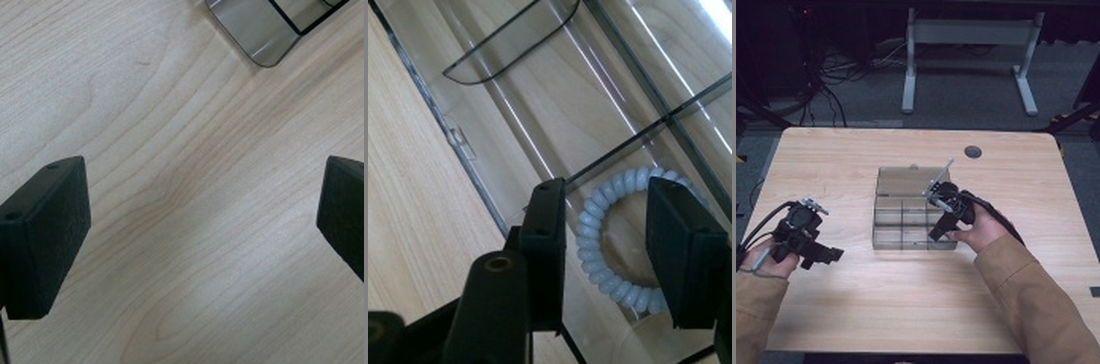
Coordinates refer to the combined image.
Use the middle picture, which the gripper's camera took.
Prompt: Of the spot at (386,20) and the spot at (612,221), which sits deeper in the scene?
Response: The spot at (386,20)

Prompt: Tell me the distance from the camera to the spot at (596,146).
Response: Approx. 140 mm

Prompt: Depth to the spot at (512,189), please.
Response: Approx. 151 mm

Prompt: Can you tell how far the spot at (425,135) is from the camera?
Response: Approx. 162 mm

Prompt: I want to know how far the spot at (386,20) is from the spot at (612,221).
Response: Approx. 139 mm

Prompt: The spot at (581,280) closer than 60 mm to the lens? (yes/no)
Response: No

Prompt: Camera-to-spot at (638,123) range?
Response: Approx. 135 mm

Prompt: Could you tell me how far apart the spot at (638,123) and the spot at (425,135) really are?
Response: Approx. 96 mm

